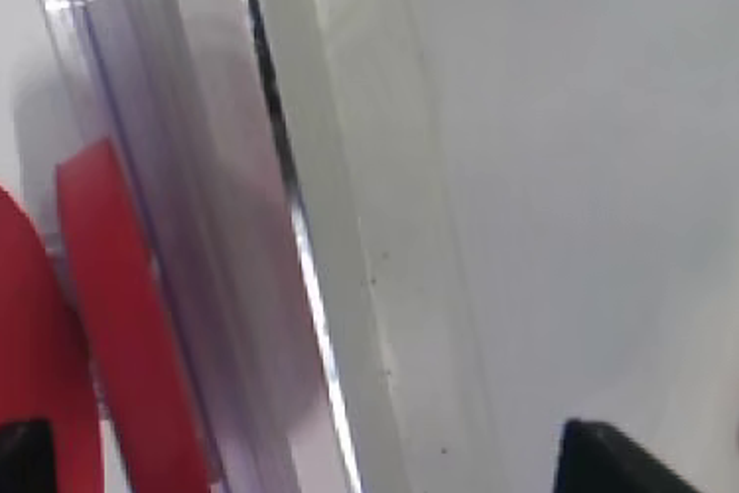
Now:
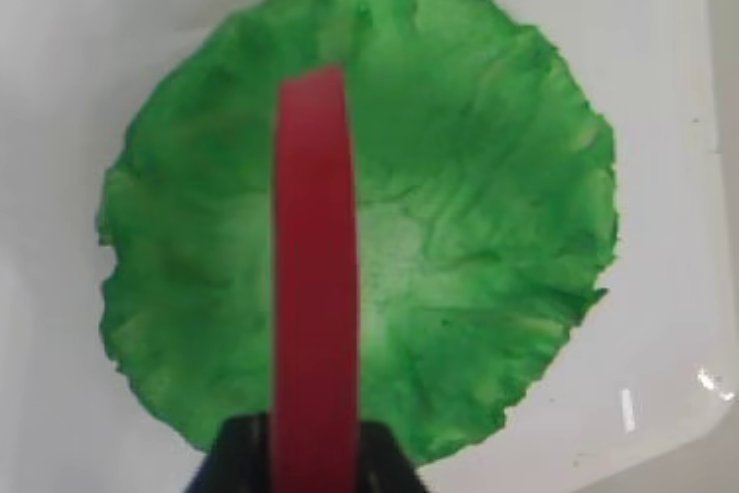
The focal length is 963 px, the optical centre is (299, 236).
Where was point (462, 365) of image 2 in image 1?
out of view
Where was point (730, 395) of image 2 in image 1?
out of view
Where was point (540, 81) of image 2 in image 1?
out of view
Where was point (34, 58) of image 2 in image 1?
out of view
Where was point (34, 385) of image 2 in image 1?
out of view
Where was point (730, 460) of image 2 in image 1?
out of view
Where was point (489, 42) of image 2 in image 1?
out of view
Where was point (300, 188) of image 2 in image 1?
moved
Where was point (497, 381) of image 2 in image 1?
out of view
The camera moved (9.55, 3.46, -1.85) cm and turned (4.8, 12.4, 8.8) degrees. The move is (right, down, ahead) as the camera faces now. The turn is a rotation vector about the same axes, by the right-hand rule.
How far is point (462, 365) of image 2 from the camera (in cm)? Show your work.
In image 1: out of view, so can't triangulate
Depth by eye: about 23.5 cm
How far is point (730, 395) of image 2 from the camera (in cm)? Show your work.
In image 1: out of view, so can't triangulate
Depth by eye: about 28.8 cm
